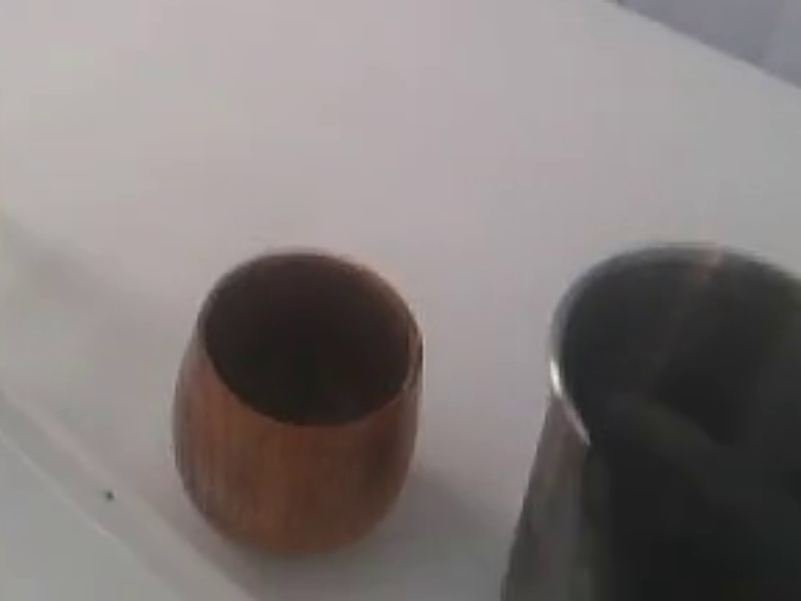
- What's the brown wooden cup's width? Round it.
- 3 inches
